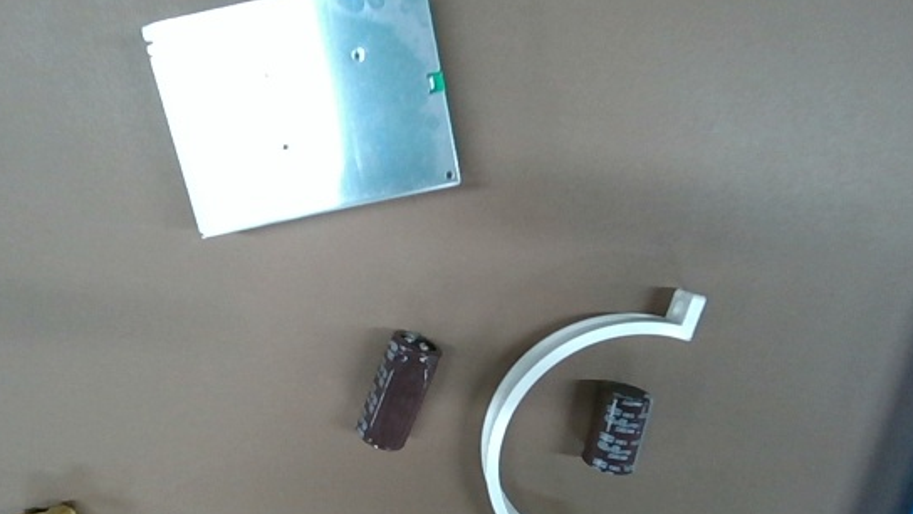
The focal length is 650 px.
Suppose someone rolled the dark cylindrical electrolytic capacitor located at [621, 405] directly at the dark brown electrolytic capacitor located at [408, 363]. Would it head toward the right or left of the photo? Left
For a person facing the camera, which one is on their right, the dark brown electrolytic capacitor located at [408, 363] or the dark cylindrical electrolytic capacitor located at [621, 405]? The dark brown electrolytic capacitor
